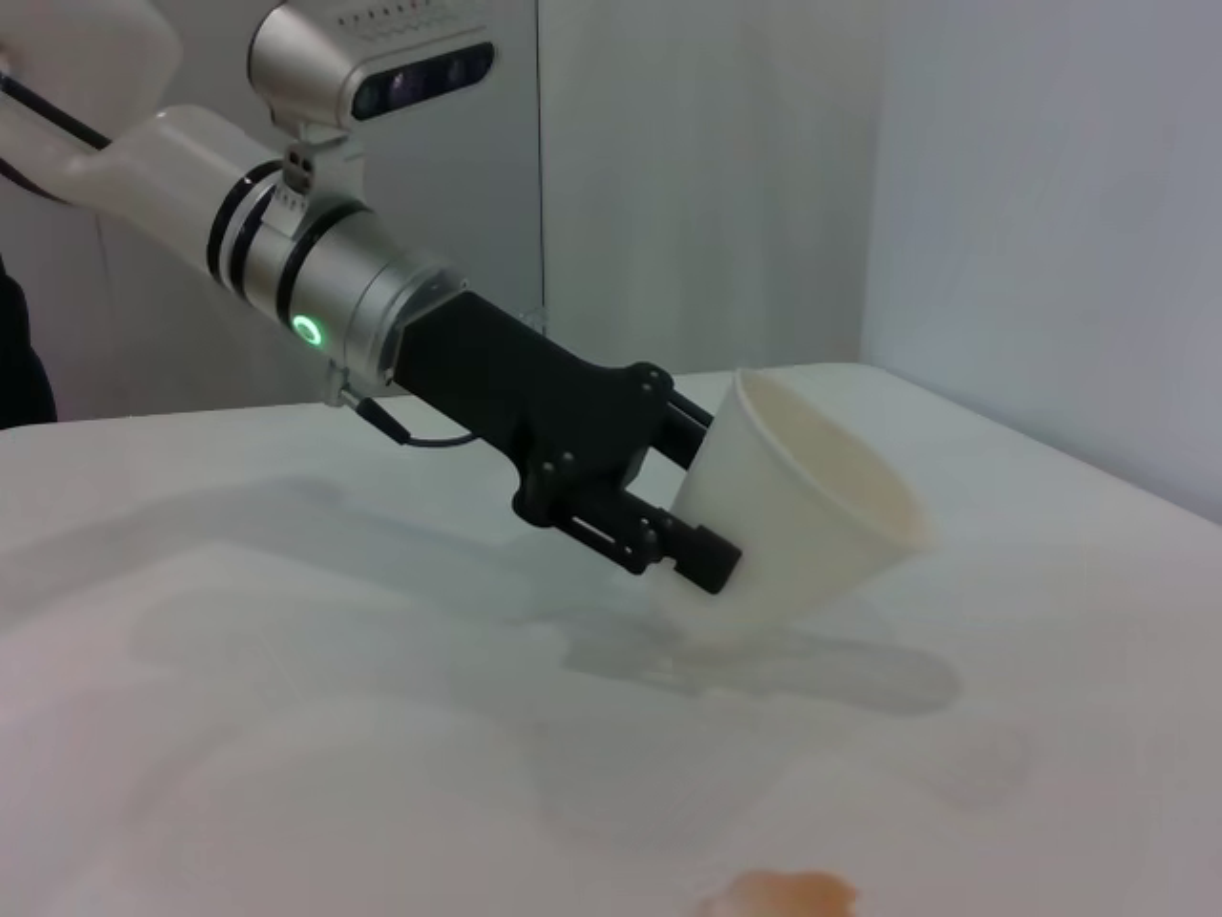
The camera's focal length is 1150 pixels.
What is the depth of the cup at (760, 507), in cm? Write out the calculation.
Real span ≈ 7.3 cm
Opposite edges: (714, 423), (816, 609)
Span in pixels = sqrt((816 - 714)^2 + (609 - 423)^2) = 212 px
Distance = focal length * real span / span in pixels = 1150 * 7.3 / 212 = 39.6 cm
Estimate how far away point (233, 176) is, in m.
0.403
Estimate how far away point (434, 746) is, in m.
0.391
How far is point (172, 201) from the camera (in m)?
0.402
